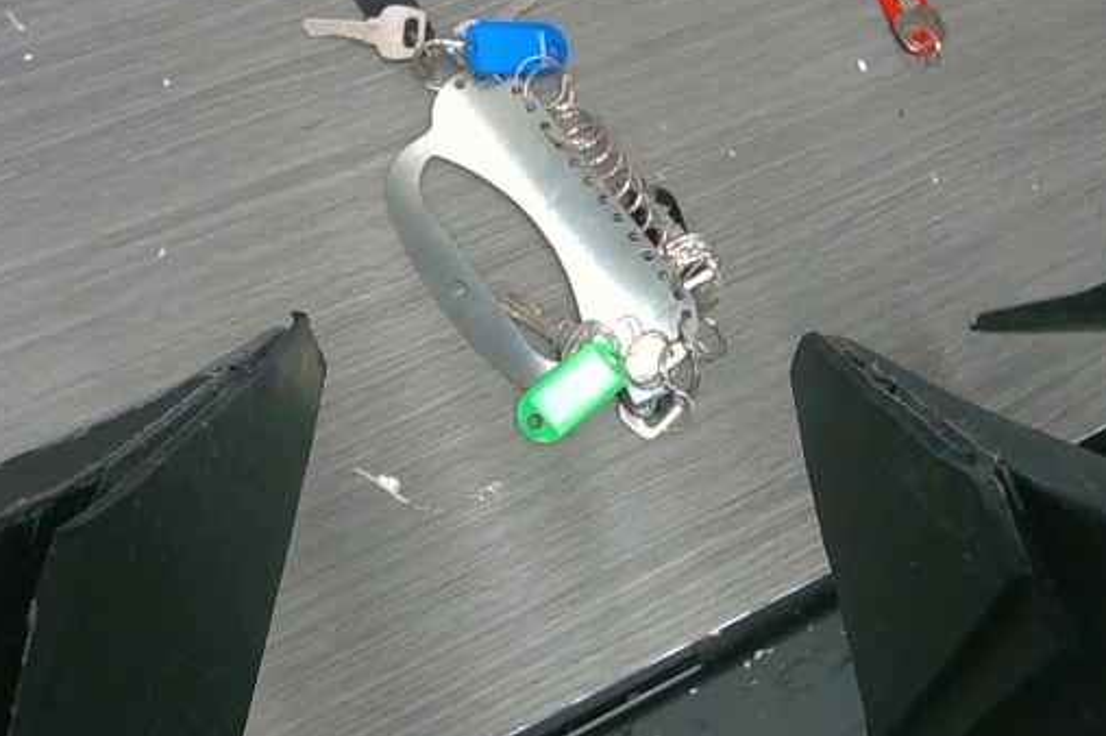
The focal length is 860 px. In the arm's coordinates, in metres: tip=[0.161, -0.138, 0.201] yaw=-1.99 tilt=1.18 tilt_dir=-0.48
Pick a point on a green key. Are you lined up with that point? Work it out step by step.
Green key: pixel (586, 379)
Spot straight below the gripper: (504, 443)
Offset right in the picture ≈ 0.031 m
Offset up in the picture ≈ 0.024 m
Picture right, in the arm's axes = (cos(yaw), sin(yaw)) = (cos(-1.99), sin(-1.99)) = (-0.407, -0.913)
Picture up, in the arm's axes = (-sin(yaw), cos(yaw)) = (0.913, -0.407)
Move = offset right × picture right + offset up × picture up = 0.031 × (-0.407, -0.913) + 0.024 × (0.913, -0.407) = (0.009, -0.038) m
New position = tip + move = (0.161, -0.138) + (0.009, -0.038) = (0.170, -0.176) m
Distance to move = √(0.009² + (-0.038)²) = 0.039 m
Lined up (within 0.02 m)? 0.039 ≥ 0.02, so no
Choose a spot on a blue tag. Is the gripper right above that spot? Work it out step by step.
Blue tag: pixel (499, 46)
Spot straight below the gripper: (504, 443)
Offset right in the picture ≈ -0.005 m
Offset up in the picture ≈ 0.160 m
Picture right, in the arm's axes = (cos(yaw), sin(yaw)) = (cos(-1.99), sin(-1.99)) = (-0.407, -0.913)
Picture up, in the arm's axes = (-sin(yaw), cos(yaw)) = (0.913, -0.407)
Move = offset right × picture right + offset up × picture up = -0.005 × (-0.407, -0.913) + 0.160 × (0.913, -0.407) = (0.148, -0.061) m
New position = tip + move = (0.161, -0.138) + (0.148, -0.061) = (0.309, -0.199) m
Distance to move = √(0.148² + (-0.061)²) = 0.160 m
Lined up (within 0.02 m)? 0.160 ≥ 0.02, so no
